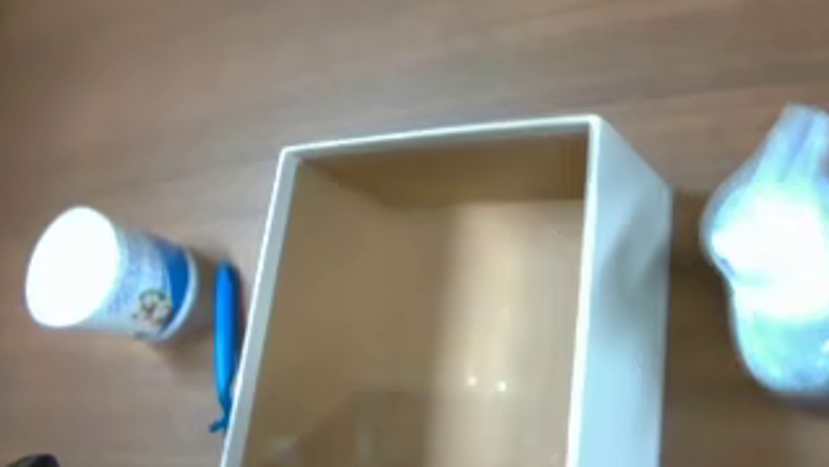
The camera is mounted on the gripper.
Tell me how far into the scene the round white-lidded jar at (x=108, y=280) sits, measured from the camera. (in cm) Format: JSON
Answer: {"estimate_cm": 55.0}
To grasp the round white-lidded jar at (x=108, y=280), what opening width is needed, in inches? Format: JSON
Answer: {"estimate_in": 2.7}
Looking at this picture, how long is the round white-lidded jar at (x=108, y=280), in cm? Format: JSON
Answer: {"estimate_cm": 11.3}
